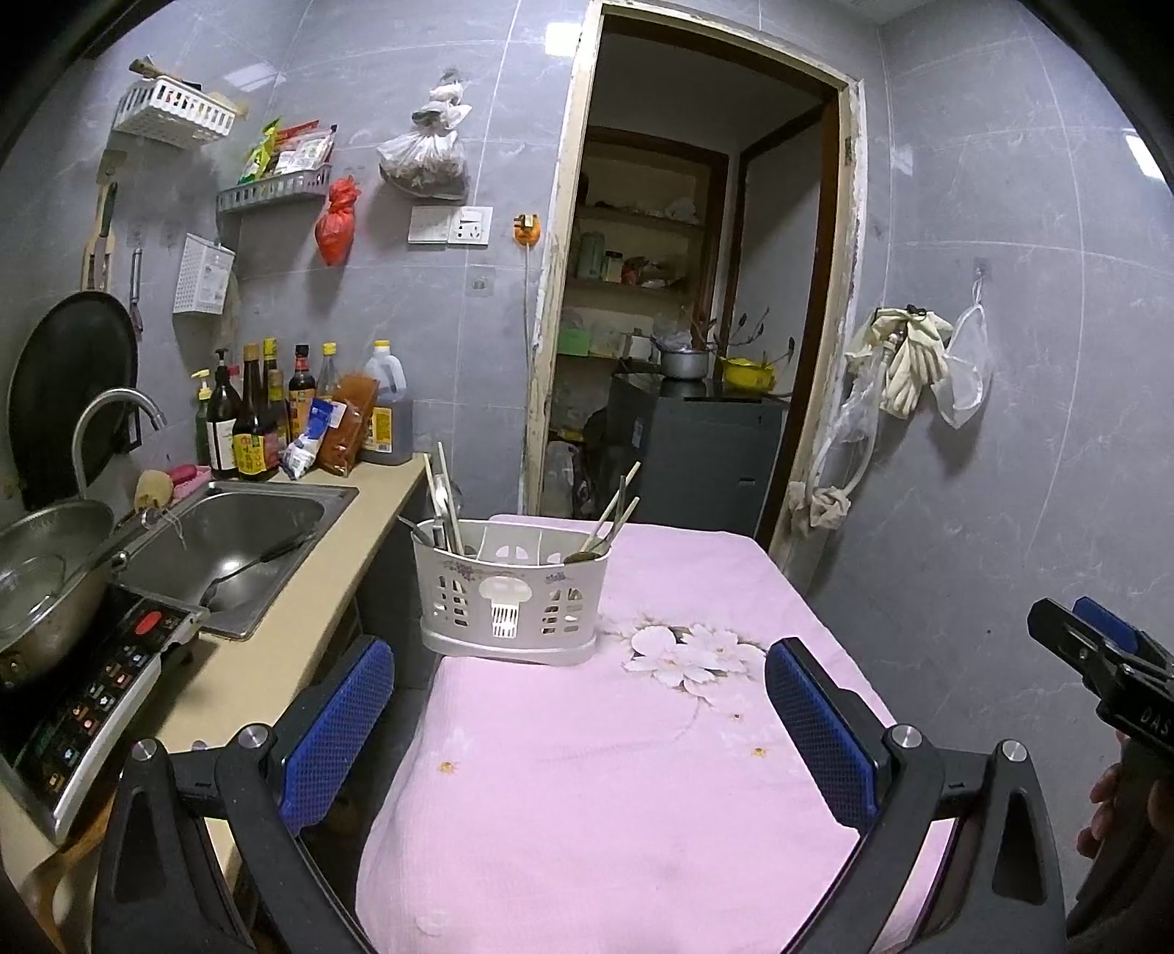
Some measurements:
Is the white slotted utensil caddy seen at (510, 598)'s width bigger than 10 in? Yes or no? No.
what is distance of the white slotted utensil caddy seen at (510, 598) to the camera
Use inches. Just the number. 15.9
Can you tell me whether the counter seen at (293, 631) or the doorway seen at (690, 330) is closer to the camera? counter
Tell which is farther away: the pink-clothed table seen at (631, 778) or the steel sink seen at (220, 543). steel sink
